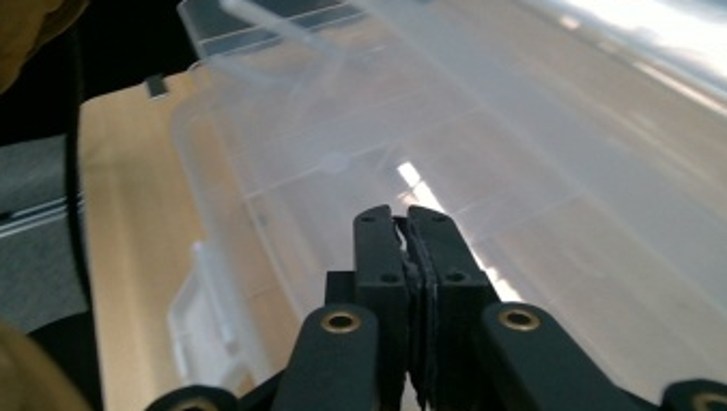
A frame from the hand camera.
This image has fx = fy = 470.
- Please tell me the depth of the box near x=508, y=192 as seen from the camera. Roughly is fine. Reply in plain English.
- About 25 cm from the camera.
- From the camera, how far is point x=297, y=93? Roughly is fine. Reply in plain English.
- It's 28 cm away.
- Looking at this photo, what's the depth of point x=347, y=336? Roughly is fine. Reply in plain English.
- That's 7 cm.
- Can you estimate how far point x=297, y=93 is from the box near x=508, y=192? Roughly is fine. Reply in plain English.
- Around 14 cm, point to point.
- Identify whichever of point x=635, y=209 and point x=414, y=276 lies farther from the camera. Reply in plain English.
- Farther: point x=635, y=209
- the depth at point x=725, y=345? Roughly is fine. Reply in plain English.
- 21 cm, roughly.
